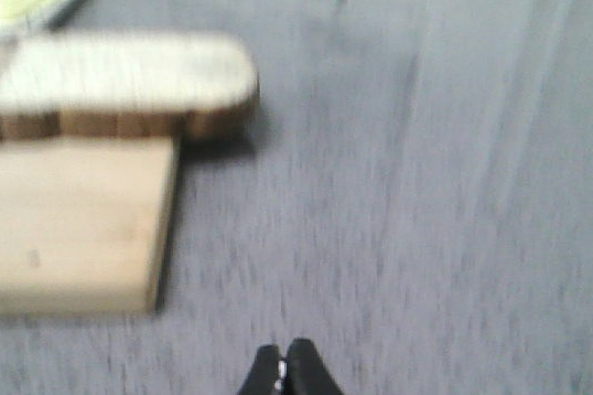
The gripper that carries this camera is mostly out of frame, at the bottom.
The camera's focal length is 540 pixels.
Q: Work out how much the end effector should move sideways and vertically to point at the bread. No need to be exact. Use a full sentence.
A: Centering the claw on the bread means moving it 87 mm to the left and 44 mm up.
Q: How far is the bread beyond where the jaws currently end, along the gripper axis? No need to be exact. Use a full sentence.
A: Along the gripper's pointing direction, the bread lies ahead of the fingertips by 194 mm.
